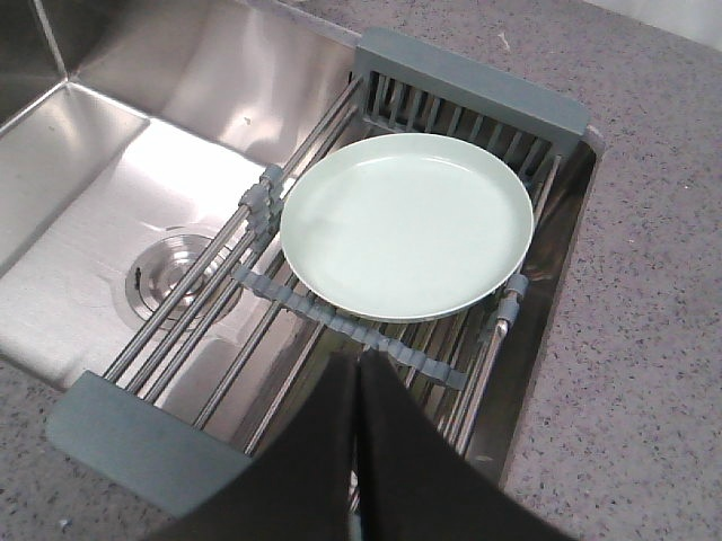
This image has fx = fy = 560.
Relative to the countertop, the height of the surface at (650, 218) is 0.0 centimetres.
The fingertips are 16.0 centimetres off the countertop.
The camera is 27.5 centimetres above the countertop.
